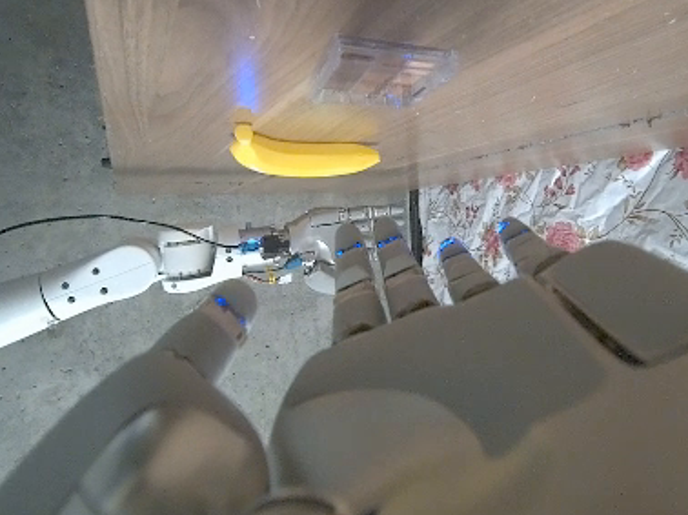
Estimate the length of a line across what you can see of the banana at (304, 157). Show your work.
Physical span ≈ 14.9 cm
Edges: (232, 144), (366, 168)
Span in pixels = sqrt((366 - 232)^2 + (168 - 144)^2) = 136 px
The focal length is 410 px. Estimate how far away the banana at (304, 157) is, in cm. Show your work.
Distance = focal length * physical span / span in pixels = 410 * 14.9 / 136 = 44.9 cm
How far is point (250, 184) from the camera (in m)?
0.856
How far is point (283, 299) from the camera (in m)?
1.110
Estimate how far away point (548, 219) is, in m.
0.849
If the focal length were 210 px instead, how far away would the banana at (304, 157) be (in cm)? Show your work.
Distance = focal length * physical span / span in pixels = 210 * 14.9 / 136 = 23.0 cm
